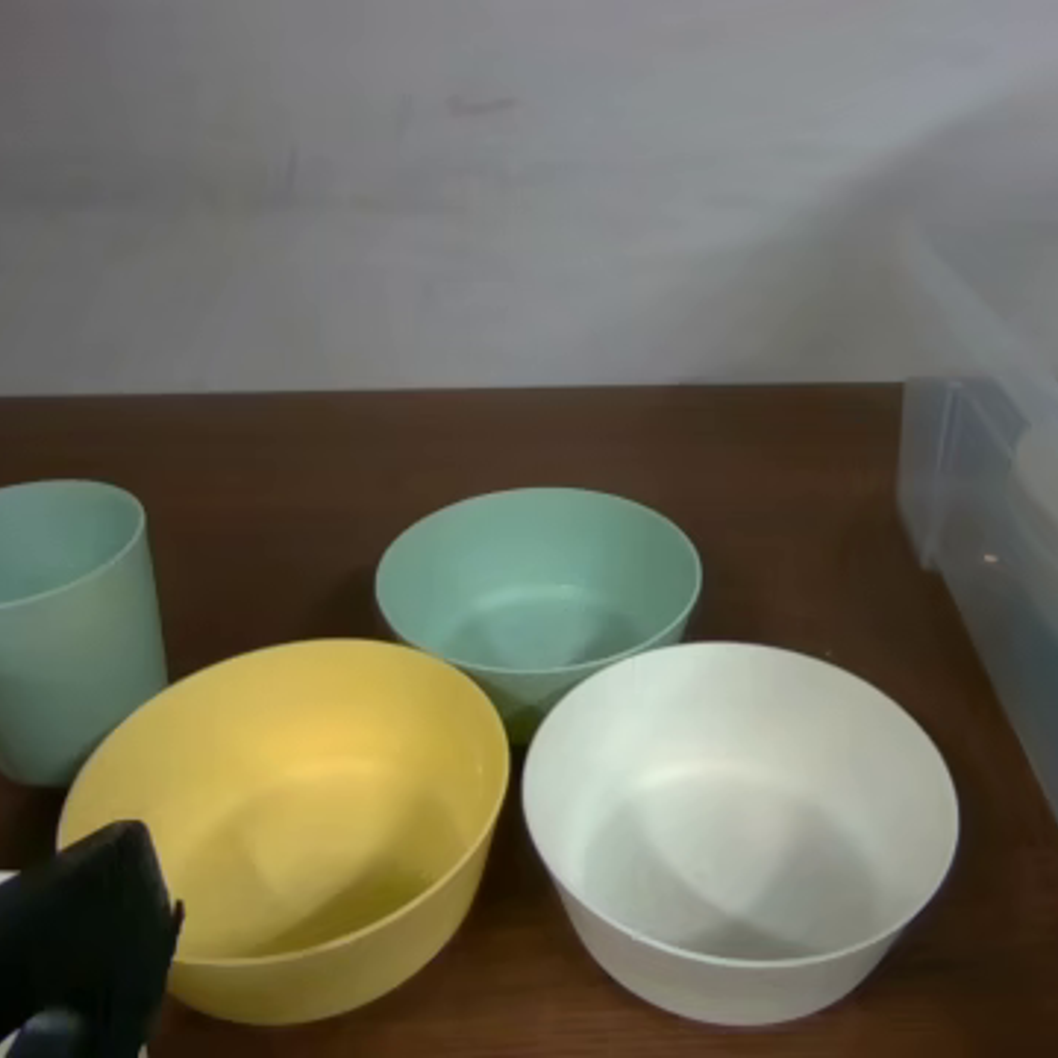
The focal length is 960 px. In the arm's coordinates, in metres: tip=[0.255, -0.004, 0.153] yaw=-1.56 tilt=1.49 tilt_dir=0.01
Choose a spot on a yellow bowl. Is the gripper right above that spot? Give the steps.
Yellow bowl: pixel (310, 765)
Spot straight below the gripper: below the picture
Error right in the picture ≈ -0.106 m
Error up in the picture ≈ 0.169 m
Picture right, in the arm's axes = (cos(yaw), sin(yaw)) = (cos(-1.56), sin(-1.56)) = (0.011, -1.000)
Picture up, in the arm's axes = (-sin(yaw), cos(yaw)) = (1.000, 0.011)
Move = error right × picture right + error up × picture up = -0.106 × (0.011, -1.000) + 0.169 × (1.000, 0.011) = (0.168, 0.108) m
New position = tip + move = (0.255, -0.004) + (0.168, 0.108) = (0.423, 0.104) m
Distance to move = √(0.168² + 0.108²) = 0.200 m
Lined up (within 0.02 m)? 0.200 ≥ 0.02, so no
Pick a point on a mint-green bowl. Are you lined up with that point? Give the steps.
Mint-green bowl: pixel (545, 577)
Spot straight below the gripper: below the picture
Error right in the picture ≈ -0.037 m
Error up in the picture ≈ 0.281 m
Picture right, in the arm's axes = (cos(yaw), sin(yaw)) = (cos(-1.56), sin(-1.56)) = (0.011, -1.000)
Picture up, in the arm's axes = (-sin(yaw), cos(yaw)) = (1.000, 0.011)
Move = error right × picture right + error up × picture up = -0.037 × (0.011, -1.000) + 0.281 × (1.000, 0.011) = (0.281, 0.040) m
New position = tip + move = (0.255, -0.004) + (0.281, 0.040) = (0.536, 0.036) m
Distance to move = √(0.281² + 0.040²) = 0.284 m
Lined up (within 0.02 m)? 0.284 ≥ 0.02, so no
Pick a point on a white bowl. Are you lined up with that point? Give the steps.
White bowl: pixel (739, 797)
Spot straight below the gripper: below the picture
Error right in the picture ≈ 0.038 m
Error up in the picture ≈ 0.163 m
Picture right, in the arm's axes = (cos(yaw), sin(yaw)) = (cos(-1.56), sin(-1.56)) = (0.011, -1.000)
Picture up, in the arm's axes = (-sin(yaw), cos(yaw)) = (1.000, 0.011)
Move = error right × picture right + error up × picture up = 0.038 × (0.011, -1.000) + 0.163 × (1.000, 0.011) = (0.163, -0.036) m
New position = tip + move = (0.255, -0.004) + (0.163, -0.036) = (0.418, -0.040) m
Distance to move = √(0.163² + (-0.036)²) = 0.167 m
Lined up (within 0.02 m)? 0.167 ≥ 0.02, so no
